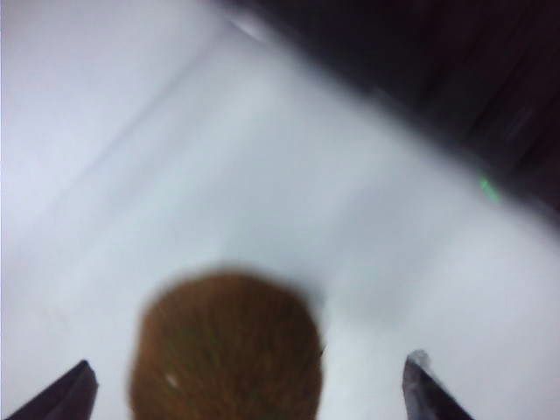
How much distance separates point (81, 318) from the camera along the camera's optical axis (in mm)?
208

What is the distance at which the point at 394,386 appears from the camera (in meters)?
0.199

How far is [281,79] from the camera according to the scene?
20.3 centimetres

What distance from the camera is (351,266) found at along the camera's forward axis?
20.1cm

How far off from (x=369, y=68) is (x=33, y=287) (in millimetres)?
200

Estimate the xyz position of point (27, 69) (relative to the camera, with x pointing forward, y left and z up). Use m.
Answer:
(0.211, 0.136, 0.074)

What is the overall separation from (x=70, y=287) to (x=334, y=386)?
145mm

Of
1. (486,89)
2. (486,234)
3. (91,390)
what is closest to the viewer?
(91,390)

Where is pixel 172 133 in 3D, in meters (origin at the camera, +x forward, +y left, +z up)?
(0.206, 0.058, 0.039)

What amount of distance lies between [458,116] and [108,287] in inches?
7.26

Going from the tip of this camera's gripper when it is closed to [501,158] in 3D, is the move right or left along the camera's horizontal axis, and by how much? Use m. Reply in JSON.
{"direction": "right", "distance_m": 0.095}

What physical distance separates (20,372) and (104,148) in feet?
0.414

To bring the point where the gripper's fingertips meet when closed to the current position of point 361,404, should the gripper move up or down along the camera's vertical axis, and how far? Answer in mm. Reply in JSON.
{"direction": "down", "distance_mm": 61}

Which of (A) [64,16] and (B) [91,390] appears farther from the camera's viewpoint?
(A) [64,16]

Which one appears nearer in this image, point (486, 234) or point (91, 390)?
point (91, 390)

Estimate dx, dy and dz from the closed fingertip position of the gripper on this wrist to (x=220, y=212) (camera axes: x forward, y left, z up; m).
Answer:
(0.109, 0.025, 0.035)

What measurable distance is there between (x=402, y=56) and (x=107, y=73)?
148mm

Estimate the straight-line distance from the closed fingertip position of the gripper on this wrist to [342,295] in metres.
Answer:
0.112

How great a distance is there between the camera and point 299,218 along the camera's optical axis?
20.2 centimetres

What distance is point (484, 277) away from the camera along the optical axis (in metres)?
0.197

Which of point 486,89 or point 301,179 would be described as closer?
point 486,89

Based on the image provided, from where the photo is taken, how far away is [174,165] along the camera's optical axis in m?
0.206

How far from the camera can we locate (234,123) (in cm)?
20.4

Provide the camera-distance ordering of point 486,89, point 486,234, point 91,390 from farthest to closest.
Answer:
point 486,234 → point 486,89 → point 91,390

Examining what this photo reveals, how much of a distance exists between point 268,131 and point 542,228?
0.144m

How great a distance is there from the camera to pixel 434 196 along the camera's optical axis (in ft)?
0.651

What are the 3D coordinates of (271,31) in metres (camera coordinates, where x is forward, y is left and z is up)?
(0.184, 0.006, 0.081)
